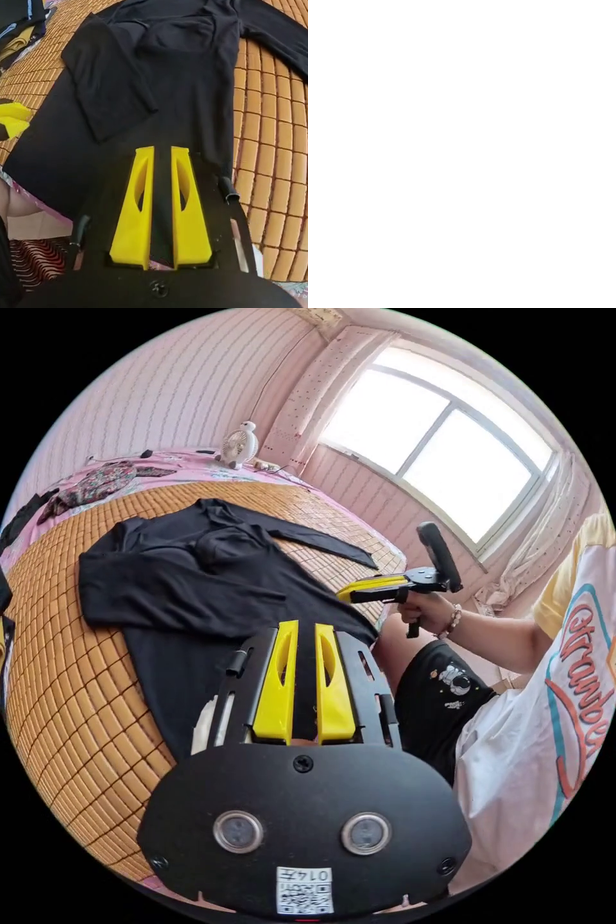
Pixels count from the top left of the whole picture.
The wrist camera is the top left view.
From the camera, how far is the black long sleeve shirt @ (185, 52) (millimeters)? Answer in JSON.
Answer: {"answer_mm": 258}
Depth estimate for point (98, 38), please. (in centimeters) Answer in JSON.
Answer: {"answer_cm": 33.9}
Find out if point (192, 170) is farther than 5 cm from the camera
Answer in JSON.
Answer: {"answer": true}
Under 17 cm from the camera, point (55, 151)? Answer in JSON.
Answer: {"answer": false}
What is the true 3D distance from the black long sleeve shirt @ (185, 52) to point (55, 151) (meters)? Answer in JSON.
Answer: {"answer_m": 0.268}
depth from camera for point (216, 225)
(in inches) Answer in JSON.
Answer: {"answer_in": 2.7}
